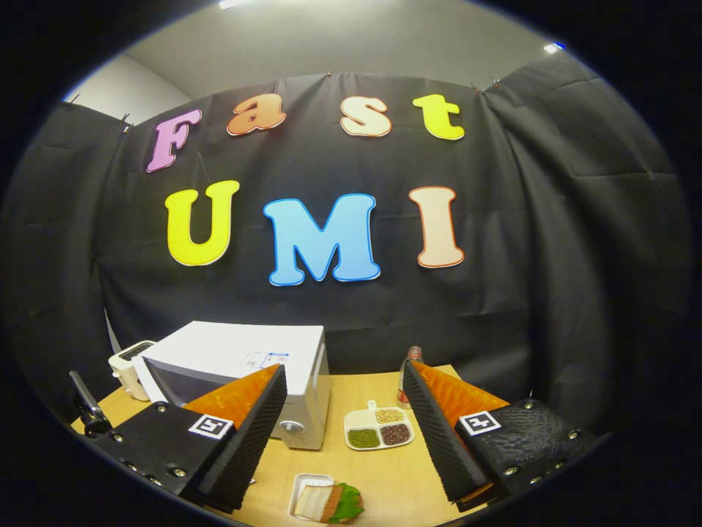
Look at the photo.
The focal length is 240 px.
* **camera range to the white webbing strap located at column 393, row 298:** No white webbing strap in view.
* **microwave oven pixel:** column 238, row 366
